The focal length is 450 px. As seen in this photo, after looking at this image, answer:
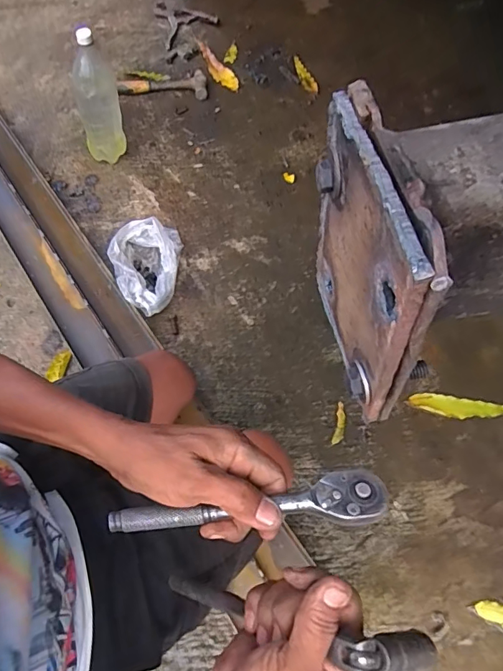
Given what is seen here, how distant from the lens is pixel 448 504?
0.835 meters

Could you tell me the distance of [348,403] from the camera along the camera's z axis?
2.910ft

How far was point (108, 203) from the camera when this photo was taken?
0.996 meters

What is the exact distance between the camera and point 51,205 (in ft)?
3.177

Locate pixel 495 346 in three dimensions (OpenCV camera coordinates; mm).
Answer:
(455, 21, 981)

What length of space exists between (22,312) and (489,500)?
92.5cm

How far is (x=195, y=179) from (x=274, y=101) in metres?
0.306

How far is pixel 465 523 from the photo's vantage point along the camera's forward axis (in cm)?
82.6

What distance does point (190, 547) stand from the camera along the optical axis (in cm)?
51.1

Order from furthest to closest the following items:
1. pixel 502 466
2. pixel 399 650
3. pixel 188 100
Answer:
1. pixel 188 100
2. pixel 502 466
3. pixel 399 650

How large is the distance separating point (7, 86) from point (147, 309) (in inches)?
30.76

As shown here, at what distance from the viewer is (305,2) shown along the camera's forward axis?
51.13 inches

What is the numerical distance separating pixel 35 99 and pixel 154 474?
1209mm

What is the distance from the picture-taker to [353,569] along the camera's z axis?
30.13 inches

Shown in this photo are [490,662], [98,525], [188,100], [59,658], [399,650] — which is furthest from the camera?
[188,100]

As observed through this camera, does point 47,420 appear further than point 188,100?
No

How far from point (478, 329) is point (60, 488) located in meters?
0.842

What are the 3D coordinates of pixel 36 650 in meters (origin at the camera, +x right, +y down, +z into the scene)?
(-0.159, 0.228, 0.305)

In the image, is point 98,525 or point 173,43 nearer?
point 98,525

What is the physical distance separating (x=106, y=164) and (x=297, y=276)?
1.739ft

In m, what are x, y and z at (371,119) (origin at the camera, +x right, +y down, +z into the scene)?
(0.051, -0.099, 0.220)

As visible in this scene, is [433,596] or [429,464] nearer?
[433,596]

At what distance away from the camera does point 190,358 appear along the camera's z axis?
2.868 feet
